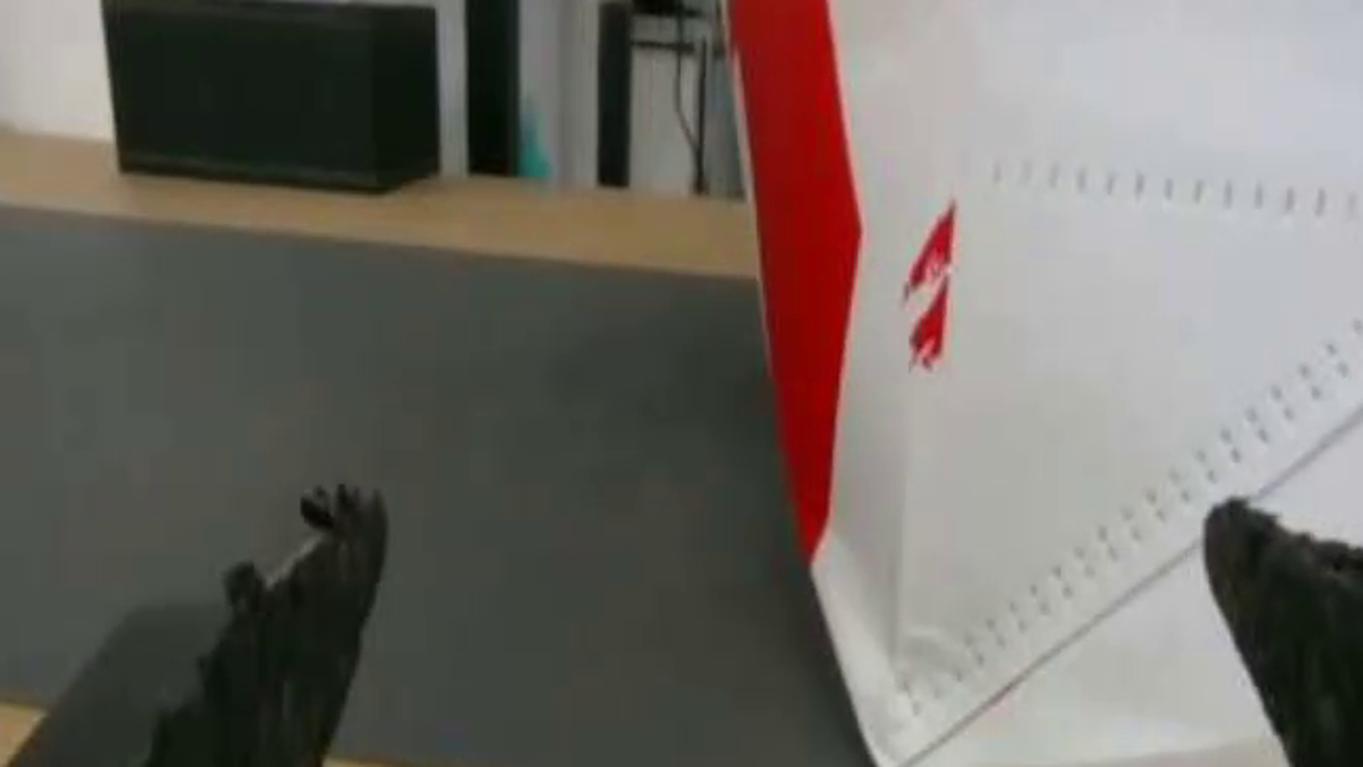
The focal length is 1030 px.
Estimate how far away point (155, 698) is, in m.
0.087
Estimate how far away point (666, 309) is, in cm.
53.9
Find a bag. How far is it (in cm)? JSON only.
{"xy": [1237, 136], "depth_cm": 17.7}
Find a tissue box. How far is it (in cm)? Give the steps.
Pixel: (237, 87)
Endpoints: (111, 80), (436, 101)
Size in pixels = sqrt((436 - 111)^2 + (101 - 80)^2) = 326 px
True size ≈ 23.1 cm
Depth = focal length * true size / size in pixels = 1030 * 23.1 / 326 = 73.0 cm
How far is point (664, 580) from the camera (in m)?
0.305
